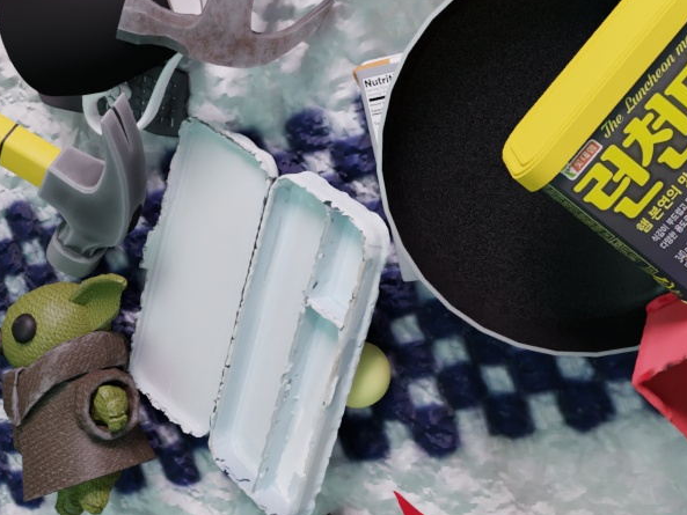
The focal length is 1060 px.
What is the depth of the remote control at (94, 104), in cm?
70.2
